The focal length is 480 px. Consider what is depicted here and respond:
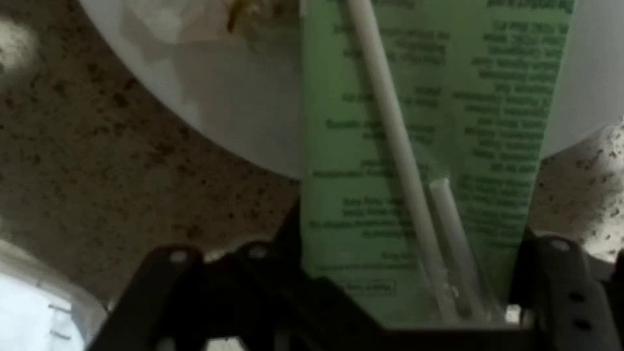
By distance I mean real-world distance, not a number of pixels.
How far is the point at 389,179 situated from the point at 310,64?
3.7 cm

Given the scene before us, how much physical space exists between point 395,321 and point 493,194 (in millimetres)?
47

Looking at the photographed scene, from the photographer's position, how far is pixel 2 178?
0.819 feet

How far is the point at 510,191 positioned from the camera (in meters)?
0.127

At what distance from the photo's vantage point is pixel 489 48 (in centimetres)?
11.4

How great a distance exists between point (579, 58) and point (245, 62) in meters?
0.111

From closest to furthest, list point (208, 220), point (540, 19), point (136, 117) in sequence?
point (540, 19)
point (136, 117)
point (208, 220)

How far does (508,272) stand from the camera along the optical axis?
5.39 inches

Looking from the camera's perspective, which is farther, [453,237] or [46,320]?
[46,320]

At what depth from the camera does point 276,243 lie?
0.419 feet

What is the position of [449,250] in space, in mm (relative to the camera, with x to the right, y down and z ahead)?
(38, 21, 135)

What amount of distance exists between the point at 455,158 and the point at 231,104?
0.293 feet

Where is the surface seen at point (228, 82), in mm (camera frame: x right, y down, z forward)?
(-31, -34, 177)

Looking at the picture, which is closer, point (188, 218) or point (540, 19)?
point (540, 19)

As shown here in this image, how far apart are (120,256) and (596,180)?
23.2 cm

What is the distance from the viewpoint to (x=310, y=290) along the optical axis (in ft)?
0.323

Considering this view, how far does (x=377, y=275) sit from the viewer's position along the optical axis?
137 mm

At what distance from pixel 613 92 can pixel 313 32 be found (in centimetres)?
10.6

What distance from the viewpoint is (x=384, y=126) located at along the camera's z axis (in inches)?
4.78

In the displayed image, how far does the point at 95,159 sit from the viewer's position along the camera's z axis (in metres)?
0.232

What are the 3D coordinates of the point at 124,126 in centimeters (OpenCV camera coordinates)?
(-8.6, -2.2, 21.8)

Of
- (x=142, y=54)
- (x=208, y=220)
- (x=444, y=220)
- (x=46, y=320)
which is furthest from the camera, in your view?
(x=46, y=320)
